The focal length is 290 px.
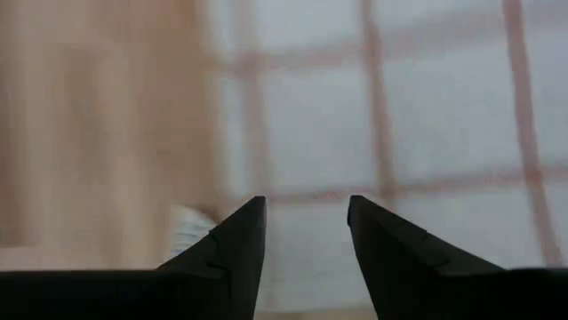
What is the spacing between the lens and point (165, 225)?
0.168 meters

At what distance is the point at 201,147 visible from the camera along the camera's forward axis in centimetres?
16.1

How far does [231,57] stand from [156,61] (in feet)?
0.152

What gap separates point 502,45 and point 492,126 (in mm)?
37

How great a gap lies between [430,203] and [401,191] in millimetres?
15

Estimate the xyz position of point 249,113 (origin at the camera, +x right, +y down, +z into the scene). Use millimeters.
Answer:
(-19, -25, 157)

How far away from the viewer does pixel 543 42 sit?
0.123 m

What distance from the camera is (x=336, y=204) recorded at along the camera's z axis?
0.495 ft

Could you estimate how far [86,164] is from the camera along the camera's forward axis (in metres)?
0.179

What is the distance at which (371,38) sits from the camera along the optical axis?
141 mm

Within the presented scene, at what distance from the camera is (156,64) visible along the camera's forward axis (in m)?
0.166

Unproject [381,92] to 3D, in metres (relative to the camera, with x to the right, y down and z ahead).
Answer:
(0.048, -0.033, 0.142)

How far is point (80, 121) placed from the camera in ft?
0.588

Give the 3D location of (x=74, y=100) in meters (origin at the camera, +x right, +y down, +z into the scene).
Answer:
(-0.133, -0.038, 0.180)

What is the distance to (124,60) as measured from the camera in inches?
6.72

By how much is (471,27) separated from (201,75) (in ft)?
0.449

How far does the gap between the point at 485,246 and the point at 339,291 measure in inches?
2.91

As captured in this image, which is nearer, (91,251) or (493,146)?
(493,146)

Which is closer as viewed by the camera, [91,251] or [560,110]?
[560,110]

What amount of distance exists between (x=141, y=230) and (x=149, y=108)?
0.073 meters
